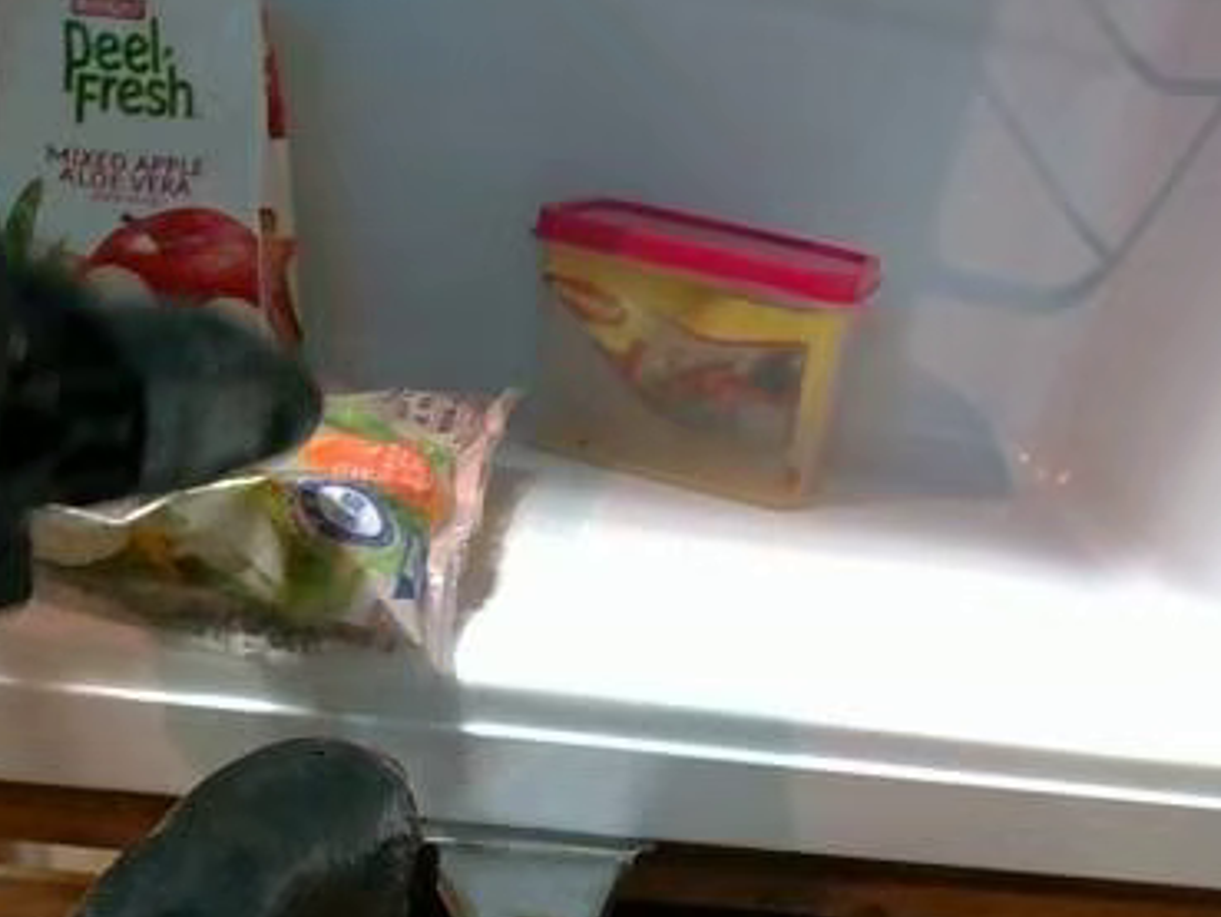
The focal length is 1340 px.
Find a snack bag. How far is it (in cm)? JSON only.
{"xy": [134, 163], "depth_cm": 34.1}
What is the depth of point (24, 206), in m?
0.334
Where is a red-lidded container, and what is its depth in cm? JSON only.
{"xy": [693, 329], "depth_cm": 38.0}
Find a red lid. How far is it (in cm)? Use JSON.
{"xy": [699, 246], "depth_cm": 37.1}
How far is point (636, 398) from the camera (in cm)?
39.1
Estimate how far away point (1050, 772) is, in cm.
29.3
